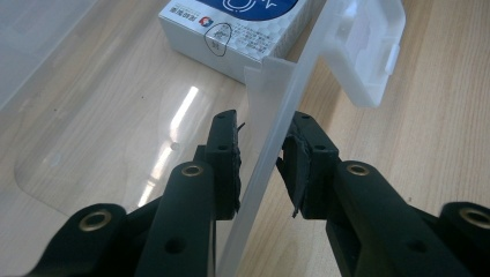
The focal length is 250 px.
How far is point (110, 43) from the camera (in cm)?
22.2
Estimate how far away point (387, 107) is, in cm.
18.5
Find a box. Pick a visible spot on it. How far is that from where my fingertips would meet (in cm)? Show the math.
Where the fingertips would meet: at (267, 152), depth ≈ 11.2 cm
Box: at (227, 31), depth ≈ 16.9 cm
Ahead = object depth - fingertip depth = 16.9 - 11.2 = 5.7 cm
Right of the fingertips ≈ -2.2 cm
Down from the fingertips ≈ -7.9 cm
Distance = √(ahead² + right² + down²) = √(5.7² + (-2.2)² + (-7.9)²) = 10.0 cm
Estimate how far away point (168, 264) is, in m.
0.05
